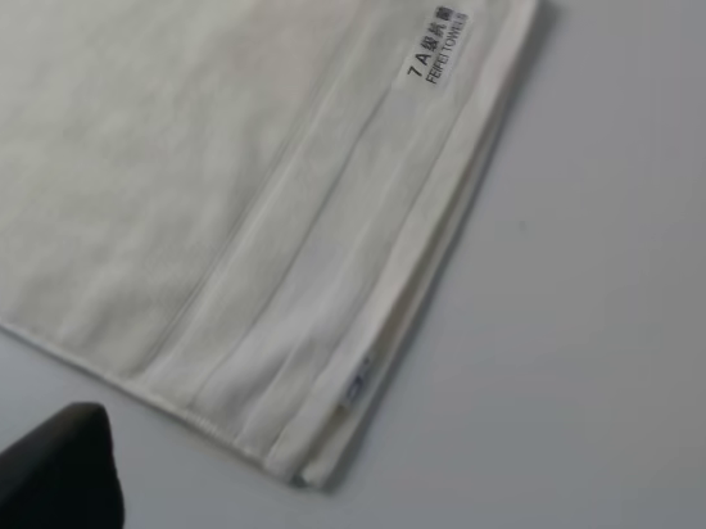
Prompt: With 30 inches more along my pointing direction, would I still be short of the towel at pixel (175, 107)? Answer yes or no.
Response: no

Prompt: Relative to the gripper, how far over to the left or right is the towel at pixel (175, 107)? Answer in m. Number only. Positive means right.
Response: -0.137

